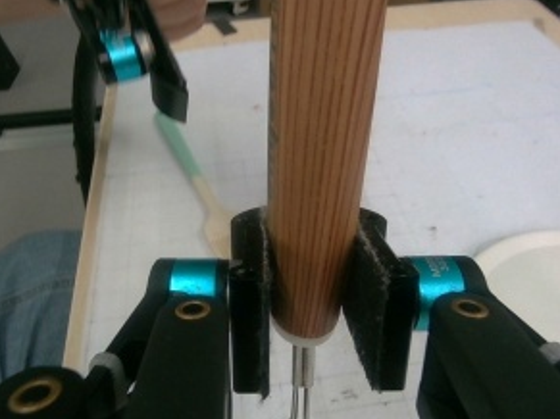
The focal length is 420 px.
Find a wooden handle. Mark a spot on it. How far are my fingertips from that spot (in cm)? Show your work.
Where the fingertips would meet: at (295, 250), depth ≈ 11.2 cm
Wooden handle: at (328, 27), depth ≈ 6.7 cm
Ahead = object depth − fingertip depth = 6.7 − 11.2 = -4.5 cm
Right of the fingertips ≈ 0.2 cm
Down from the fingertips ≈ -3.8 cm
Distance = √(ahead² + right² + down²) = √((-4.5)² + 0.2² + (-3.8)²) = 5.9 cm
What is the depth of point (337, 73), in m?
0.071
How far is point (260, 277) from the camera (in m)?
0.080
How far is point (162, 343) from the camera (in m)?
0.061
